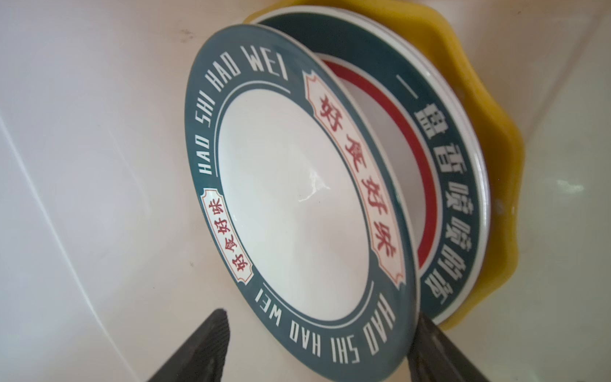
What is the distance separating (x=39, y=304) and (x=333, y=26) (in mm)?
222

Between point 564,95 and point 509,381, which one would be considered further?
point 509,381

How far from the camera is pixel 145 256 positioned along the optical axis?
191 mm

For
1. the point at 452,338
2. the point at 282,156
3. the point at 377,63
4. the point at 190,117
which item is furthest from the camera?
the point at 452,338

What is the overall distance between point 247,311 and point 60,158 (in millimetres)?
150

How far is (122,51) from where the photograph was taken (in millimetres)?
139

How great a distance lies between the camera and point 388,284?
8.2 cm

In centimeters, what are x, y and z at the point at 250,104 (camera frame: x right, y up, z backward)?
(-2.5, 3.8, -11.4)

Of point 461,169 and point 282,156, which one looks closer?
point 461,169

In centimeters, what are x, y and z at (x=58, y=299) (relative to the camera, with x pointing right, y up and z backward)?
(-15.5, -6.4, -16.4)

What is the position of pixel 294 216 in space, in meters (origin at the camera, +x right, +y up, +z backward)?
(-0.005, -0.012, -0.128)

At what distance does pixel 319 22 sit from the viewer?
9.5cm

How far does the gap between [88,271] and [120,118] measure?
0.321 feet

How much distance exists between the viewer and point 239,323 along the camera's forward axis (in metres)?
0.193

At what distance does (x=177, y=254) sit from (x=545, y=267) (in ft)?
0.788

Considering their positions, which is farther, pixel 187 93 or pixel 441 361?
pixel 187 93

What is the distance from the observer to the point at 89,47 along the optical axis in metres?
0.128

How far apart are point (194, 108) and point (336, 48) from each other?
0.285 feet

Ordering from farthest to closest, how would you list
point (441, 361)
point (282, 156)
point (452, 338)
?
point (452, 338) → point (282, 156) → point (441, 361)

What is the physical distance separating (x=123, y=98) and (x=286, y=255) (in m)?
0.131

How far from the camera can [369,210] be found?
3.04 inches

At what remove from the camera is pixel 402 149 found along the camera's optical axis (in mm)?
100

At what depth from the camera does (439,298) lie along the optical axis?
0.114 m
